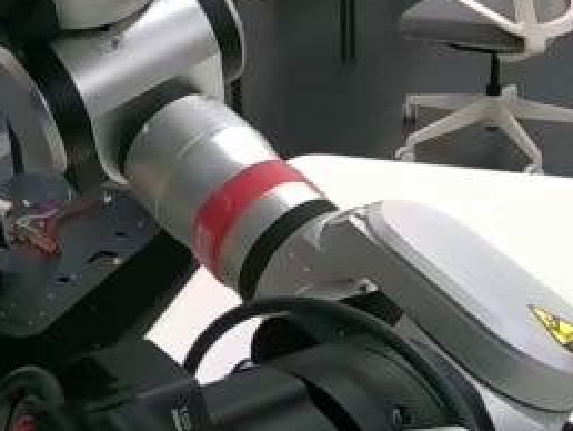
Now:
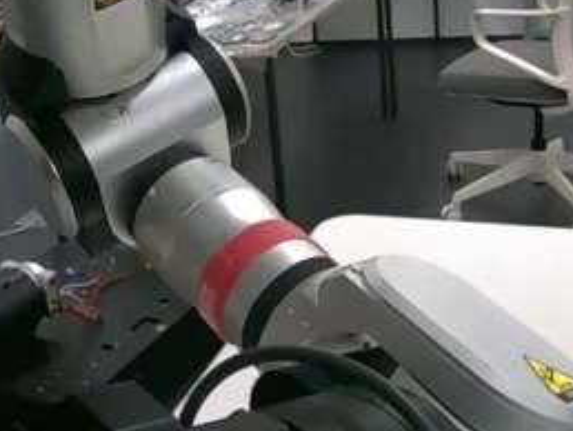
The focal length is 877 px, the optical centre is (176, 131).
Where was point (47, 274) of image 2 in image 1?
[4, 205]
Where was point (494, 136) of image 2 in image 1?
[449, 81]
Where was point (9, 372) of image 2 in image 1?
out of view
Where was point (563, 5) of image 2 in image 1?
out of view
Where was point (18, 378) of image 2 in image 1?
out of view
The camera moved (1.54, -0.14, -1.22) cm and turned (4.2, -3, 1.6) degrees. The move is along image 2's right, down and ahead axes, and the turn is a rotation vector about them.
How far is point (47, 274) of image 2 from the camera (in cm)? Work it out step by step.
In image 1: (4, 205)
Lens distortion: small
With the camera's turn undone = (4, 205) rotated by (-4.2, 3, -1.6) degrees = (53, 273)
Shift in x = 53 - 47 = 6 px, too small to triangulate
Estimated depth ≈ 194.3 cm
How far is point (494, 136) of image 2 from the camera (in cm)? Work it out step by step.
In image 1: (449, 81)
Lens distortion: small
With the camera's turn undone = (449, 81) rotated by (-4.2, 3, -1.6) degrees = (499, 137)
Shift in x = 499 - 494 = 5 px, too small to triangulate
Estimated depth ≈ 340.8 cm
